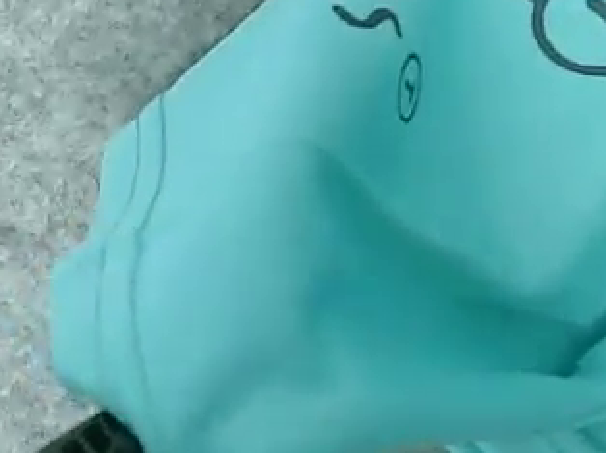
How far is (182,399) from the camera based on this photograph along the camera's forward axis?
117 millimetres

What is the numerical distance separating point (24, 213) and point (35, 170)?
0.011 m

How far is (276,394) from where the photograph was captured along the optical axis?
0.118m

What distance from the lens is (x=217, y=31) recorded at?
21.0cm

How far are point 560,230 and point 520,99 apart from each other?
27 millimetres

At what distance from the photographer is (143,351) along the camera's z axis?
12.0 cm

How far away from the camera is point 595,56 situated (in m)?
0.179

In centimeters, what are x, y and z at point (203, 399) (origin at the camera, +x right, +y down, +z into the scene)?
(-1.3, 2.4, 11.7)

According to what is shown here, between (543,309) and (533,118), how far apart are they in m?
0.038

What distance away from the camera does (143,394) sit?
0.119m

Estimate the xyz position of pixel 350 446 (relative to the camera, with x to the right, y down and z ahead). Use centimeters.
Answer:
(0.6, 3.0, 11.7)

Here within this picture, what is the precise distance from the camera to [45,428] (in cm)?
21.3

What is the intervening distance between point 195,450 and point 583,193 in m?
0.099

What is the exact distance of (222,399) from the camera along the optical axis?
11.7cm

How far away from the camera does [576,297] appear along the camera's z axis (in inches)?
7.00

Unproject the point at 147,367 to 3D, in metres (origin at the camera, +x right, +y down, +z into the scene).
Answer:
(-0.022, 0.020, 0.119)
